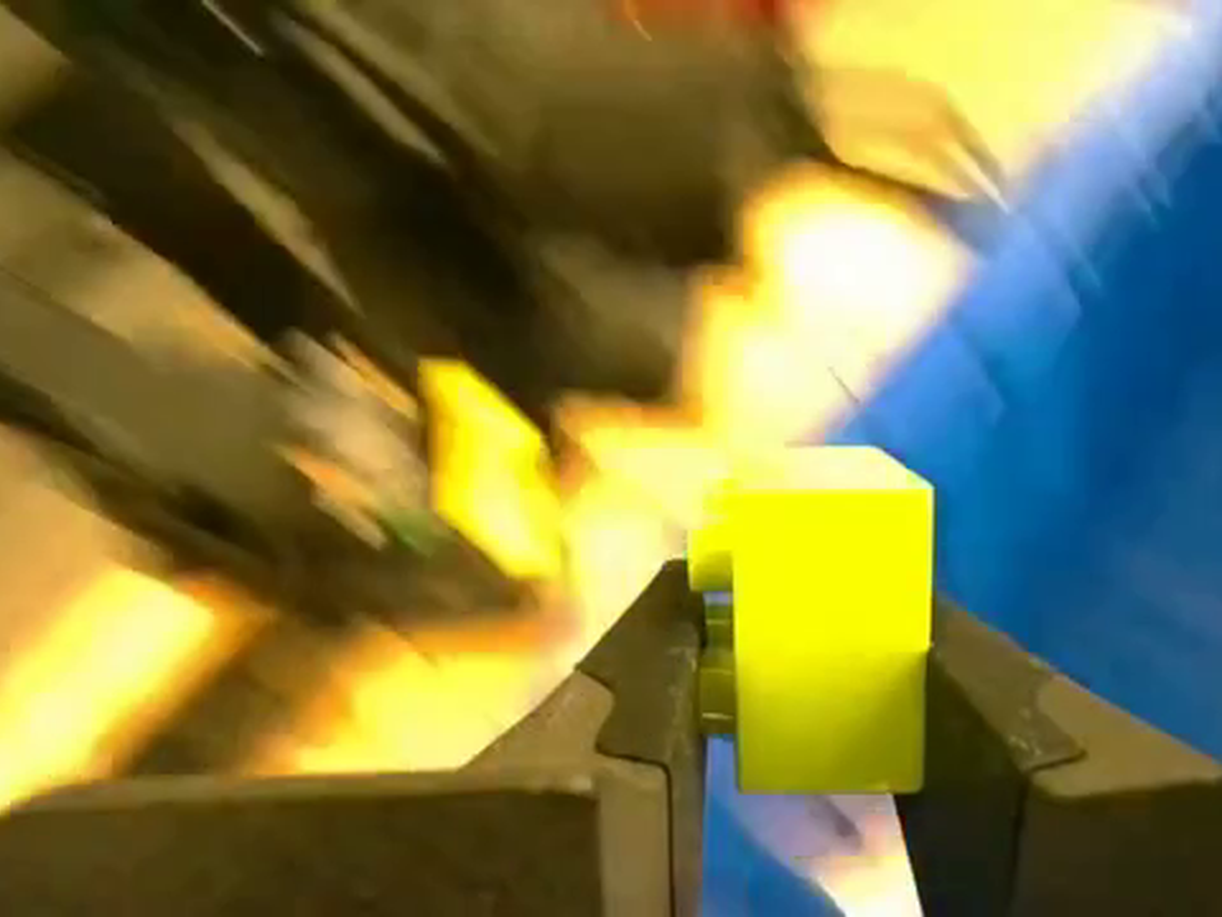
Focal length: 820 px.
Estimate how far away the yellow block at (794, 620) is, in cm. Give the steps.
True span: about 2.4 cm
Edges: (703, 620), (933, 620)
Apparent span = 933 - 703 = 230 px
Depth = focal length * true span / apparent span = 820 * 2.4 / 230 = 8.6 cm
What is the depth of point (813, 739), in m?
0.085
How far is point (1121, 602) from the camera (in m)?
0.327
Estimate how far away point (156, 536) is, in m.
0.319
